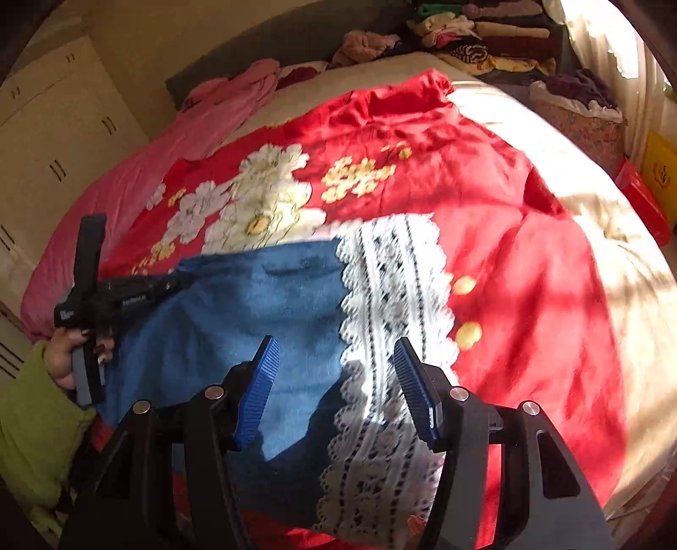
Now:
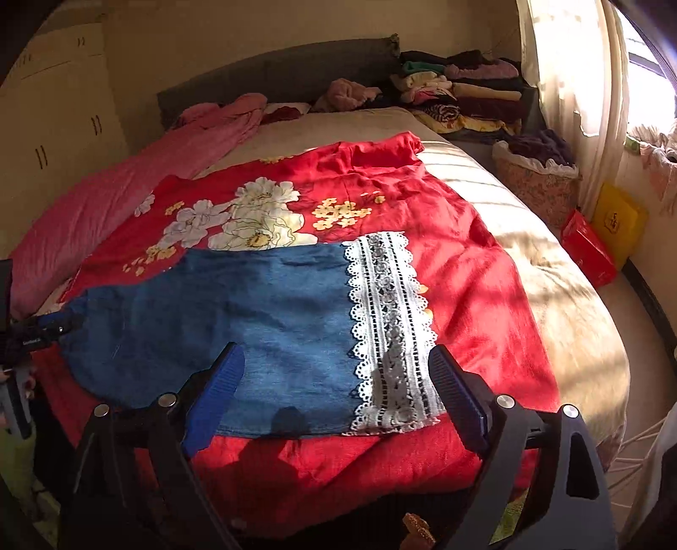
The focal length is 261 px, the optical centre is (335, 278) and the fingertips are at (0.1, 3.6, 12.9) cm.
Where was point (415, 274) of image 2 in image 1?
[447, 266]
